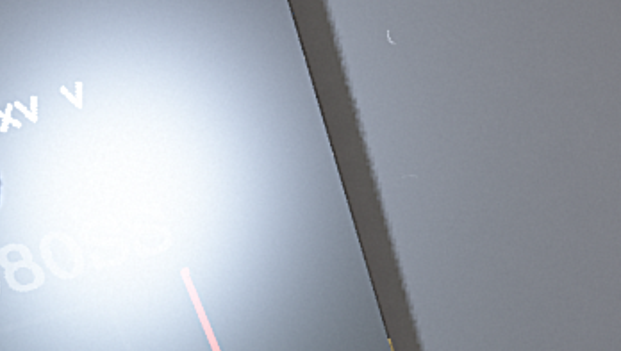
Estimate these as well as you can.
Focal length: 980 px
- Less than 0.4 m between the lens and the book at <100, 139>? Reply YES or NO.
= YES
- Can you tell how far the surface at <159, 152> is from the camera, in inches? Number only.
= 8.4
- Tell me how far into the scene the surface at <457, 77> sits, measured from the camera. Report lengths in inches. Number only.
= 9.5
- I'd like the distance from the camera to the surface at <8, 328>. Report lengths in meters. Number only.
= 0.230
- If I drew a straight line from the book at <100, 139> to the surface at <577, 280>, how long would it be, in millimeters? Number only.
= 135
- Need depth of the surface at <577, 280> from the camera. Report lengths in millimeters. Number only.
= 269
